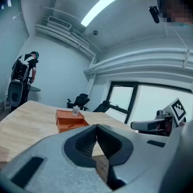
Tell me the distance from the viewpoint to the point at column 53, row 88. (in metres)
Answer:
1.83 meters
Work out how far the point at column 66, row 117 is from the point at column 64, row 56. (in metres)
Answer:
2.49 meters
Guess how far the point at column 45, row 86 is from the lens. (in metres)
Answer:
1.63 meters
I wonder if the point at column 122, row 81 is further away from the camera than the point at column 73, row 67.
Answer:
No
